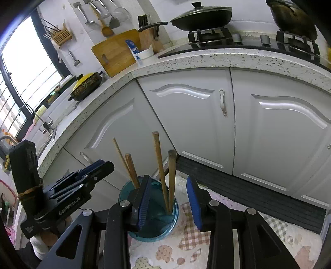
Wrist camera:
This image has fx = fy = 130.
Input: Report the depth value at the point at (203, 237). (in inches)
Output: About 9.2 in.
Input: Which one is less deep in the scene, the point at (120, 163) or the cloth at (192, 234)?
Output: The cloth at (192, 234).
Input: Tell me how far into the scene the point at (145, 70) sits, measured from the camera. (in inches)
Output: About 17.4 in.
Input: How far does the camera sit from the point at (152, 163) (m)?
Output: About 0.842 m.
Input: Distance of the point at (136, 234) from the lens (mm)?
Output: About 194 mm.
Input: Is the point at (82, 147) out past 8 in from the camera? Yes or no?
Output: Yes.
